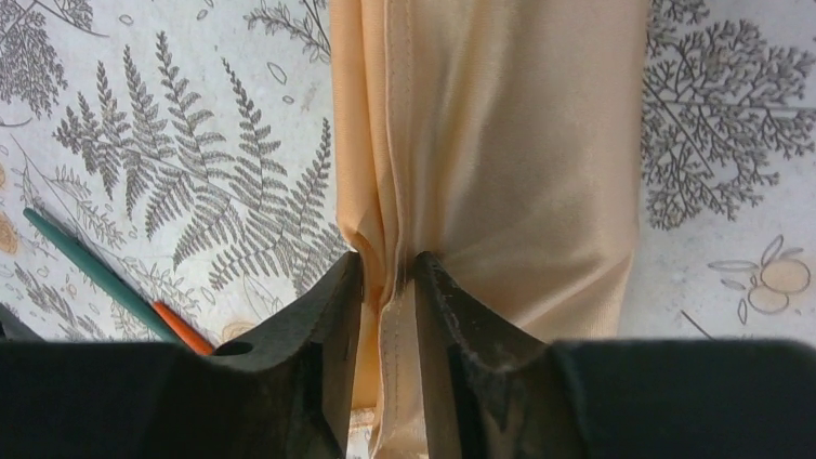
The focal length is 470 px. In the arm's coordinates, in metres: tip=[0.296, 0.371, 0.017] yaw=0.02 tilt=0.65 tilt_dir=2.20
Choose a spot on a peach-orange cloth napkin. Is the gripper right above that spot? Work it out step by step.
Peach-orange cloth napkin: pixel (488, 28)
Going straight down, the gripper lands at: (387, 262)
Offset right in the picture: about 0.027 m
Offset up in the picture: about 0.069 m
Picture right, in the arm's axes = (cos(yaw), sin(yaw)) = (cos(0.02), sin(0.02)) = (1.000, 0.020)
Picture up, in the arm's axes = (-sin(yaw), cos(yaw)) = (-0.020, 1.000)
Move = offset right * picture right + offset up * picture up = 0.027 * (1.000, 0.020) + 0.069 * (-0.020, 1.000) = (0.026, 0.070) m
New position = tip + move = (0.296, 0.371) + (0.026, 0.070) = (0.322, 0.441) m
Distance to move = sqrt(0.026^2 + 0.070^2) = 0.075 m
Lined up (within 0.02 m)? 0.075 >= 0.02, so no
